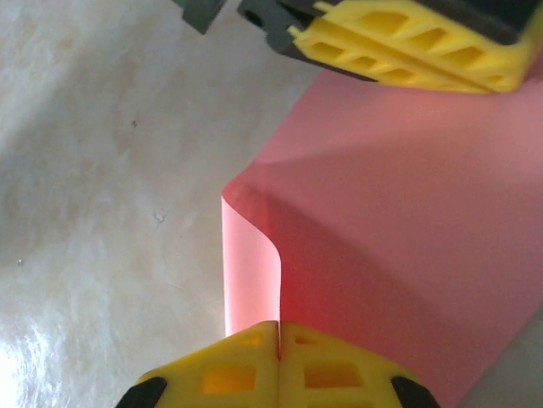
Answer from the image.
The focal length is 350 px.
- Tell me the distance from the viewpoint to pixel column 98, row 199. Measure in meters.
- Its depth is about 0.181 meters.
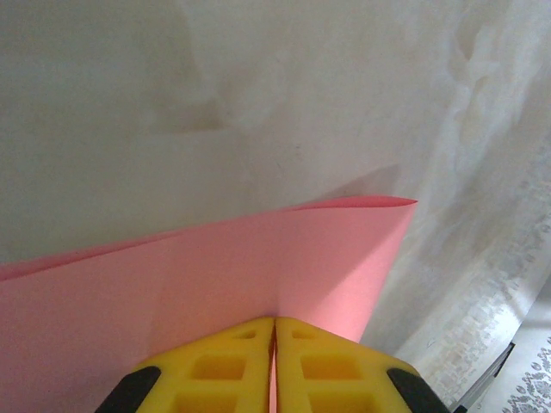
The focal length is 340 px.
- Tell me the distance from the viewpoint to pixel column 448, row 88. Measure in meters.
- Its depth is about 0.101 meters.
